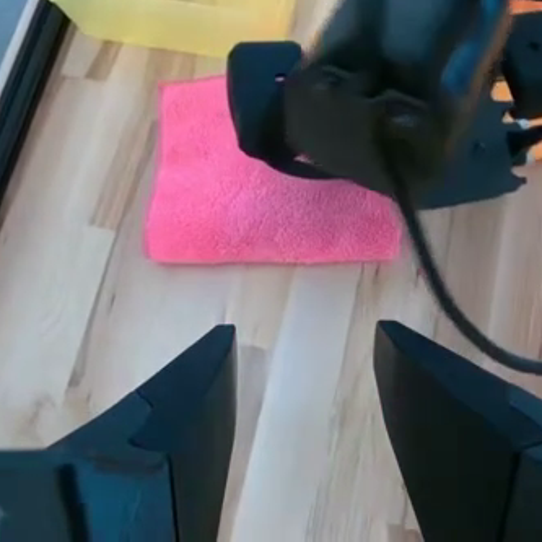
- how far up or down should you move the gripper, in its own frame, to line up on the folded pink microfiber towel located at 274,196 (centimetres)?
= down 3
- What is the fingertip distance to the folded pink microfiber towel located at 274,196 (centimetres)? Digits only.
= 27
